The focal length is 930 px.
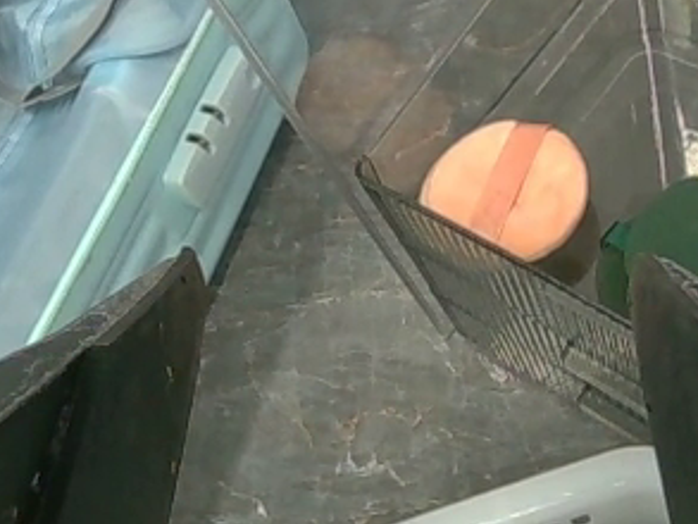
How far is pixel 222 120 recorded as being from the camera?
46.9 centimetres

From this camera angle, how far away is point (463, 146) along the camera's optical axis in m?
0.358

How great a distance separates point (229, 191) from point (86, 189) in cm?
11.4

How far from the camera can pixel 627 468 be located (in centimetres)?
31.2

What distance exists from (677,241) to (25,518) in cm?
26.5

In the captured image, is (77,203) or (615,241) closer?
(615,241)

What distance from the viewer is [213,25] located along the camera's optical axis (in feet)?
1.515

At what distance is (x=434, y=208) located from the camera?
34.6cm

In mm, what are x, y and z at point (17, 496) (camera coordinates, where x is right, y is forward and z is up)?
(-29, 88, -21)

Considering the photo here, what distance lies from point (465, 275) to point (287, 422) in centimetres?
16.9

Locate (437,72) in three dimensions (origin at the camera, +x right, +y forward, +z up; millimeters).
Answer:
(34, 350, 73)

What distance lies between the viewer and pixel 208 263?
506mm

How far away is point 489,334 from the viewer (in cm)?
42.2

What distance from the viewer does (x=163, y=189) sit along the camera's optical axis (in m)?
0.448

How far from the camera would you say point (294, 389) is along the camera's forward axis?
489 millimetres

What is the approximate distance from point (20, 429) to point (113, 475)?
2.6 cm

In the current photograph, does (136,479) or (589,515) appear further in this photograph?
(589,515)

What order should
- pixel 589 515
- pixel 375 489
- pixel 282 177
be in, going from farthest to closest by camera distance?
pixel 282 177
pixel 375 489
pixel 589 515

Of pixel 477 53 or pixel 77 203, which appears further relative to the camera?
pixel 77 203

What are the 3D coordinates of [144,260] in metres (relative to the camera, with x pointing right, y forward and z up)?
(-0.095, 0.451, 0.002)

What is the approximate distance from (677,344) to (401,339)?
35.9 centimetres

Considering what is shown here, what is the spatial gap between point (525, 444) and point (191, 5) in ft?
1.035

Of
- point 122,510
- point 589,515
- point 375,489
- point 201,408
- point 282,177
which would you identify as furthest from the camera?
point 282,177
